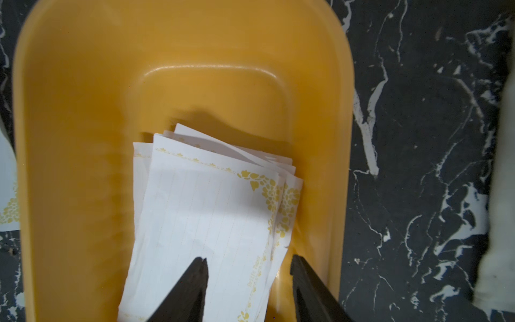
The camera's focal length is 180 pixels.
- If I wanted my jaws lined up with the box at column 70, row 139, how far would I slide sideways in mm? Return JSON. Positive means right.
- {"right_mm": -109}
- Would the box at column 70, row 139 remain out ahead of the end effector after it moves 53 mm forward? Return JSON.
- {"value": false}
